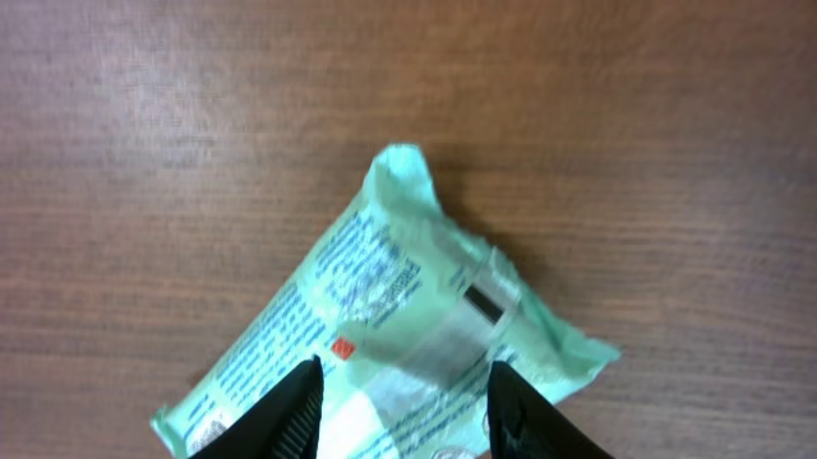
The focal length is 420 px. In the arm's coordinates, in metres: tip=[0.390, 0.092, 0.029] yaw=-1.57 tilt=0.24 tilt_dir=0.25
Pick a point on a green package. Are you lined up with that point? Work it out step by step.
Green package: pixel (406, 304)
Going straight down, the gripper lands at: (405, 365)
Error right in the image ≈ 0.000 m
Error up in the image ≈ 0.016 m
Image right, in the arm's axes = (cos(yaw), sin(yaw)) = (cos(-1.57), sin(-1.57)) = (0.001, -1.000)
Image up, in the arm's axes = (-sin(yaw), cos(yaw)) = (1.000, 0.001)
Move = error right · image right + error up · image up = 0.000 · (0.001, -1.000) + 0.016 · (1.000, 0.001) = (0.016, 0.000) m
Target = tip + move = (0.390, 0.092) + (0.016, 0.000) = (0.406, 0.092) m
Distance to move = √(0.016² + 0.000²) = 0.016 m
Lined up (within 0.02 m)? 0.016 < 0.02, so yes
